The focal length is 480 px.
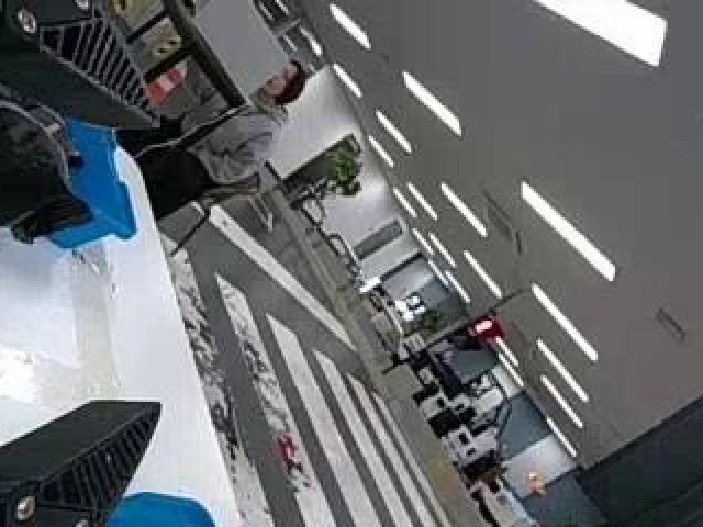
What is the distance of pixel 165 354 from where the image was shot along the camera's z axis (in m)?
0.60

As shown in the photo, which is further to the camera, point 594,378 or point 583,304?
point 594,378

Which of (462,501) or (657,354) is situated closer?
(657,354)

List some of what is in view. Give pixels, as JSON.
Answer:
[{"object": "packet", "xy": [5, 165]}]

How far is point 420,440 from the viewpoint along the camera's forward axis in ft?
22.57

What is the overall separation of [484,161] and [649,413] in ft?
11.42

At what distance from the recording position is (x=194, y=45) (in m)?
1.70

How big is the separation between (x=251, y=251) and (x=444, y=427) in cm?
583.3

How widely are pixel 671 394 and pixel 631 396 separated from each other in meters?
1.12

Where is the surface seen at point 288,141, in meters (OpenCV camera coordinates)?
(-1.042, -2.012, 7.826)

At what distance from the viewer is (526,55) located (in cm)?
338.8

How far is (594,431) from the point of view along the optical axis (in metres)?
8.38

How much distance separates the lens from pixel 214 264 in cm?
356.3

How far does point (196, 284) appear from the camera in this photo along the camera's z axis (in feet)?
9.92

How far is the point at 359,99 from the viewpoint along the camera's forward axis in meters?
7.84

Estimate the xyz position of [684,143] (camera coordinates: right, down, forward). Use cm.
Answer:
(174.4, -63.0, 254.5)

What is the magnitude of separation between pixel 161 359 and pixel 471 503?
7.73m

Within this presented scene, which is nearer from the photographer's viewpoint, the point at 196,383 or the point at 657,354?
the point at 196,383
